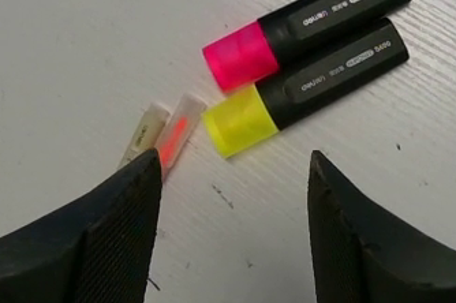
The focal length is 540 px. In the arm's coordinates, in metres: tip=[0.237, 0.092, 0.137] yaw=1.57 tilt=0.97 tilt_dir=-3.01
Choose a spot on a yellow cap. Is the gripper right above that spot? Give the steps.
Yellow cap: pixel (238, 123)
Going straight down, the gripper lands at: (289, 153)
Offset right in the picture ≈ -0.023 m
Offset up in the picture ≈ 0.014 m
Picture right, in the arm's axes = (cos(yaw), sin(yaw)) = (cos(1.57), sin(1.57)) = (0.001, 1.000)
Picture up, in the arm's axes = (-sin(yaw), cos(yaw)) = (-1.000, 0.001)
Move = offset right × picture right + offset up × picture up = -0.023 × (0.001, 1.000) + 0.014 × (-1.000, 0.001) = (-0.014, -0.023) m
Goal = tip + move = (0.237, 0.092) + (-0.014, -0.023) = (0.223, 0.069) m
Length of the move = √((-0.014)² + (-0.023)²) = 0.027 m
Lined up (within 0.02 m)? 0.027 ≥ 0.02, so no
